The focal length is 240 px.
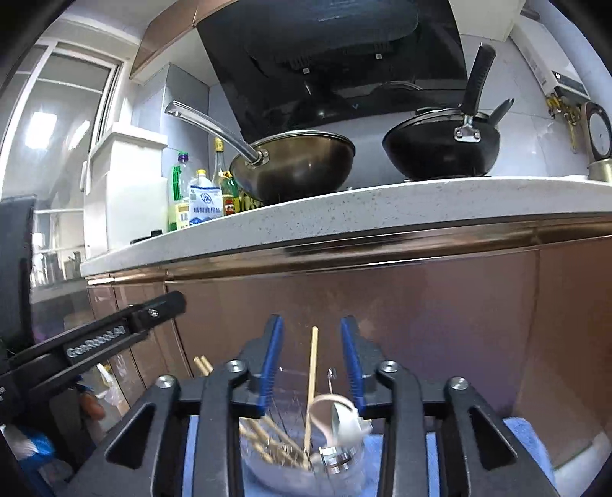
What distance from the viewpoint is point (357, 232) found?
0.824ft

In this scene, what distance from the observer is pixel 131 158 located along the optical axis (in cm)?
48.4

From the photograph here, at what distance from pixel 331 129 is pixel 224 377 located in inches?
35.63

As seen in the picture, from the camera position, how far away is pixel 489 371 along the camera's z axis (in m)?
0.226

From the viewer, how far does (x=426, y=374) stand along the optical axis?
252 mm

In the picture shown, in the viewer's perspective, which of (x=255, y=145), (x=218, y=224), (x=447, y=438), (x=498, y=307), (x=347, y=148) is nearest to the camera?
(x=447, y=438)

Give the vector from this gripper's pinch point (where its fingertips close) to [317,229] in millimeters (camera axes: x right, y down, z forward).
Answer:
(6, -71, 129)

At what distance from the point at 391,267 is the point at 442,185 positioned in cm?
10.6

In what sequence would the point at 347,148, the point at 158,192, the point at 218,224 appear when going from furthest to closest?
1. the point at 158,192
2. the point at 347,148
3. the point at 218,224

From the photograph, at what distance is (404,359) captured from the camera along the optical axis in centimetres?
25.8

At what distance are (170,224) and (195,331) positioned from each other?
40.5 centimetres

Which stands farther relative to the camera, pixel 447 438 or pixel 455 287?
pixel 455 287

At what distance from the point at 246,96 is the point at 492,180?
846 mm

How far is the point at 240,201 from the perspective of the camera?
0.779 metres

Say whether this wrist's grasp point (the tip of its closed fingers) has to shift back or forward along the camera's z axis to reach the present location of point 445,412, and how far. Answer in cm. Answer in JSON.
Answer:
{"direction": "back", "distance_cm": 7.1}

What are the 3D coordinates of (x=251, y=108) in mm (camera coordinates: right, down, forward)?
(-227, -577, 734)

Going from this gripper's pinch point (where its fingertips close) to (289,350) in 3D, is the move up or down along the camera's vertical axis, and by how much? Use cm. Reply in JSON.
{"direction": "down", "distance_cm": 8.5}

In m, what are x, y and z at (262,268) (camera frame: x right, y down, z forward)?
(-0.062, 0.010, 0.294)

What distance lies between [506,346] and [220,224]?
1.367ft

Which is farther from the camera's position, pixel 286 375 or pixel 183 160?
pixel 183 160

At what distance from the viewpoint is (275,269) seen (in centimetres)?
28.9

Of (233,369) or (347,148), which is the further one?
(347,148)

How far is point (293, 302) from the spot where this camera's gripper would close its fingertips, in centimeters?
16.2

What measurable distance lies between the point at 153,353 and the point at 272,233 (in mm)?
420

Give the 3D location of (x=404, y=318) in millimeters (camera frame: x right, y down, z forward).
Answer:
(107, 67, 252)

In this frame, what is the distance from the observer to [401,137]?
0.440 meters

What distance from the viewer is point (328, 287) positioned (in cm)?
27.3
